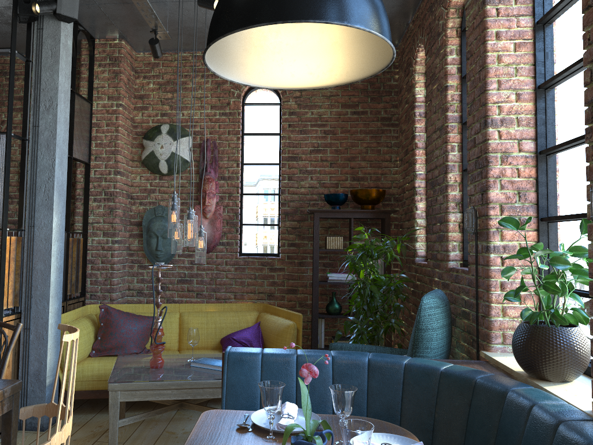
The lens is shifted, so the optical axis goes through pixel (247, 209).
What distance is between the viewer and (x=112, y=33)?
487 centimetres

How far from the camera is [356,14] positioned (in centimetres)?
120

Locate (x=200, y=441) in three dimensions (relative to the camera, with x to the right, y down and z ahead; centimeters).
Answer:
(-16, 81, 179)

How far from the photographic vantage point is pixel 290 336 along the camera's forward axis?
4.27m

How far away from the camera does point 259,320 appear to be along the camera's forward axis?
4.77 metres

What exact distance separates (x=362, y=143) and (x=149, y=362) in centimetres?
290

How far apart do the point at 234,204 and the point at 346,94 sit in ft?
5.13

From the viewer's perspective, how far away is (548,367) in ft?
6.59

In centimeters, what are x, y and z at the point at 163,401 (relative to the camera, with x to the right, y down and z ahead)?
(-59, 134, 356)

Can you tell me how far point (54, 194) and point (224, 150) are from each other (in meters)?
1.92

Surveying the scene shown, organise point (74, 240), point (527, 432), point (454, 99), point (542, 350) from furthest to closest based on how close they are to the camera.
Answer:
point (74, 240), point (454, 99), point (542, 350), point (527, 432)

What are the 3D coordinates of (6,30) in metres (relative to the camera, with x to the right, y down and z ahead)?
(-2.29, -1.69, 4.83)

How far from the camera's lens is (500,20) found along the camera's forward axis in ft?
8.84

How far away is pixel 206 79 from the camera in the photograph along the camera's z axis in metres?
5.24

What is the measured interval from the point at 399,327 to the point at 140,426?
200 centimetres

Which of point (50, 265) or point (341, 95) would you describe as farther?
point (341, 95)

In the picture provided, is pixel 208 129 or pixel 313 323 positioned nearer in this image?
pixel 313 323

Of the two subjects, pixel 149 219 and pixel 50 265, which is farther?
pixel 149 219

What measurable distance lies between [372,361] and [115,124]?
3.47 metres

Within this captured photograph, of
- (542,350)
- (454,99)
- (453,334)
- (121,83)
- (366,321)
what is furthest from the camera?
(121,83)

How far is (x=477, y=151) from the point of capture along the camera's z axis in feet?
9.16

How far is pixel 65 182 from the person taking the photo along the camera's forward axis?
390 cm

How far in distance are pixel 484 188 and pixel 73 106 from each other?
346 cm
